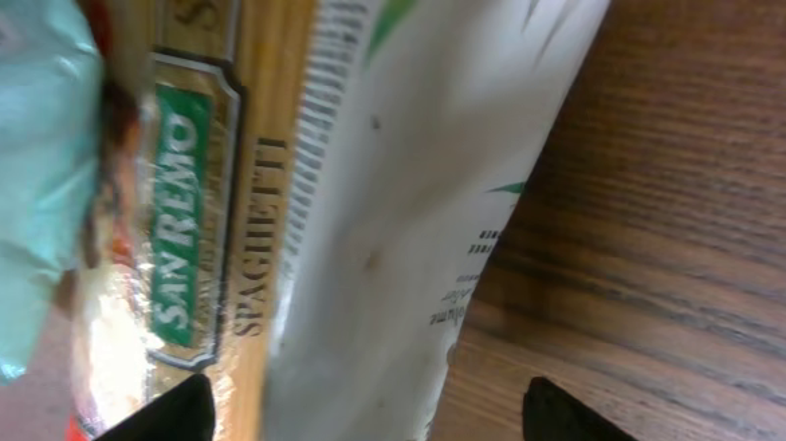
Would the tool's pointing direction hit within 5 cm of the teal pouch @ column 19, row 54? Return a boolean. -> False
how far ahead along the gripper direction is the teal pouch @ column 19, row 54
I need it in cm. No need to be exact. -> 2 cm
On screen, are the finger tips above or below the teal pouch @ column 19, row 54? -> Below
